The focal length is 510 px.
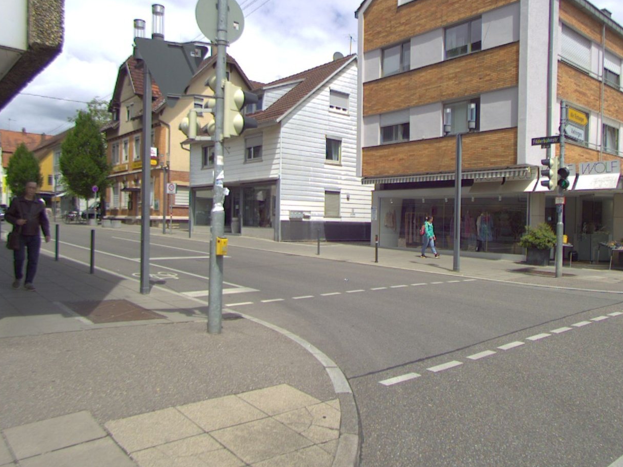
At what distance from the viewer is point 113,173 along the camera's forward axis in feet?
145

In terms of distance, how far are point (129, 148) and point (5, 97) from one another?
118ft

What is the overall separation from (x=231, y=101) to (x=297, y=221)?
20.4 m

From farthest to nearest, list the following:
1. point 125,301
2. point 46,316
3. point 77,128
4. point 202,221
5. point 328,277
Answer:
point 77,128, point 202,221, point 328,277, point 125,301, point 46,316

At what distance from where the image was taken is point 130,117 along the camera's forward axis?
39032 millimetres

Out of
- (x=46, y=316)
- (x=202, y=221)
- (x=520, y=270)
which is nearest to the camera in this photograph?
(x=46, y=316)

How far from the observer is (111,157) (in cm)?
4204

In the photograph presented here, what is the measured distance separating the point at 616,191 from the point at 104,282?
16583mm

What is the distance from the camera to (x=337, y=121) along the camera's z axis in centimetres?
2769

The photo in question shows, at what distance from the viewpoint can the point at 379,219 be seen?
904 inches

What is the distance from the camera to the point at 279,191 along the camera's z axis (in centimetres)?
2540

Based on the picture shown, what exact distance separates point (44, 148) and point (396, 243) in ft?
208

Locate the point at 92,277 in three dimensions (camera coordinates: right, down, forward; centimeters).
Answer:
(-440, 85, 1028)

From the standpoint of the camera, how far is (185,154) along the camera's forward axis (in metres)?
38.1

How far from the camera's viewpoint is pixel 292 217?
84.9 ft

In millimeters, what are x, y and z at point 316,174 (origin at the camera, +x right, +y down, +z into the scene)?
(253, -3001, 26855)

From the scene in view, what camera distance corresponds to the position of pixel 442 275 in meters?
13.3

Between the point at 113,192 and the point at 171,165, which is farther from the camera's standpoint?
the point at 113,192

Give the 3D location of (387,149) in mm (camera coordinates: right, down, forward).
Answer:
(3211, -3434, 21310)

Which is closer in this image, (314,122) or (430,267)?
(430,267)

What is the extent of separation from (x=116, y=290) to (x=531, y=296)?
304 inches

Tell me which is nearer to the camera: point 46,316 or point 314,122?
point 46,316

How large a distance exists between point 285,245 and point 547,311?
15.0 metres
